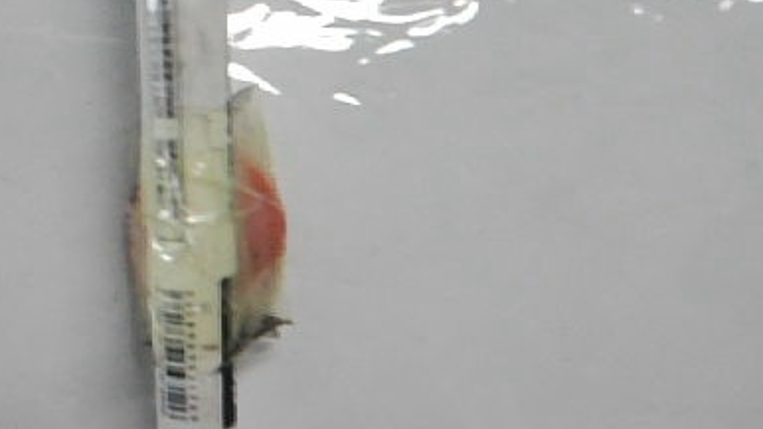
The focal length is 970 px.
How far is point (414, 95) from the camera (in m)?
0.196
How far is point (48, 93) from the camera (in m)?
0.184
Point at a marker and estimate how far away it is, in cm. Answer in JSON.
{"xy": [184, 123], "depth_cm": 16.5}
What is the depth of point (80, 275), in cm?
19.2
